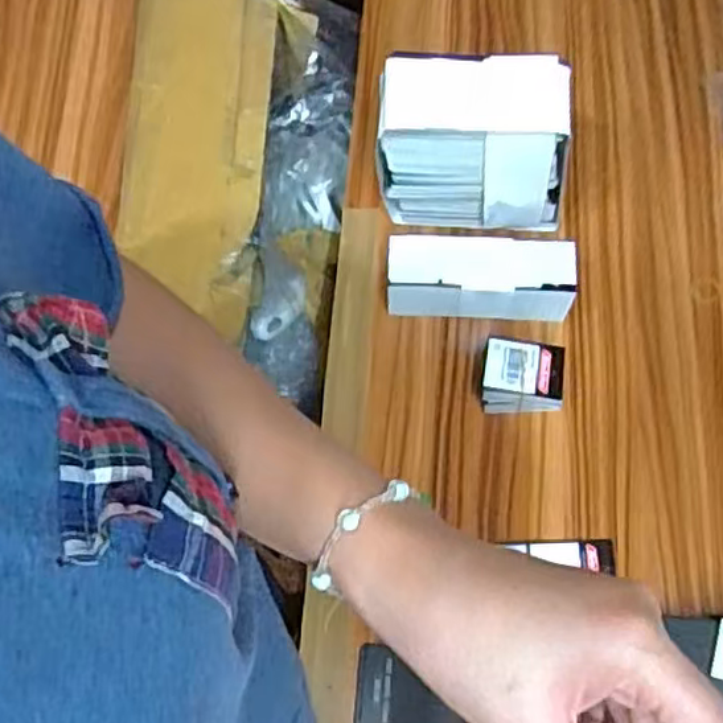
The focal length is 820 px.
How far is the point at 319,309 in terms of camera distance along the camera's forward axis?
708 millimetres

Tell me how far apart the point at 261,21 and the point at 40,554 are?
0.588 m

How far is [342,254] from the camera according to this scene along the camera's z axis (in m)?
0.607

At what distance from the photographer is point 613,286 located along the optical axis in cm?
58.5

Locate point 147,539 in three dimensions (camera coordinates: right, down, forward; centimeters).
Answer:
(-5.3, 4.5, 20.4)

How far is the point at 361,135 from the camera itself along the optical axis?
2.351ft

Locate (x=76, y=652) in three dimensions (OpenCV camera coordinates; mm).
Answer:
(-66, 68, 187)

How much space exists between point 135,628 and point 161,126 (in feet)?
1.706

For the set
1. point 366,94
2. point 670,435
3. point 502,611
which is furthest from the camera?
point 366,94

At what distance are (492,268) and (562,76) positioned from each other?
0.121m

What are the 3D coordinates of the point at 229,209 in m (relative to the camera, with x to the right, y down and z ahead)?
(-0.093, -0.105, 0.608)

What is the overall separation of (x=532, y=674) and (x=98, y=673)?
0.407ft

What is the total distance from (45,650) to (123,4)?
647mm

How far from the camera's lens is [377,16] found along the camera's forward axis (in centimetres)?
72.5

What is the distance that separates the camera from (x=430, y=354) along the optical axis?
22.79 inches

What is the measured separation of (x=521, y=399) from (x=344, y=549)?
27.3 cm

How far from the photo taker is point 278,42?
715 mm

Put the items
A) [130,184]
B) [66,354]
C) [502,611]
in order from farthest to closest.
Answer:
[130,184] → [502,611] → [66,354]

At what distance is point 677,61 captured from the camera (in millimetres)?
667

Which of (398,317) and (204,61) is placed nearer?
(398,317)

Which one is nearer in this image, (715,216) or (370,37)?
(715,216)

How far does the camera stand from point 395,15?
718 millimetres

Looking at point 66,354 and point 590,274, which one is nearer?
point 66,354
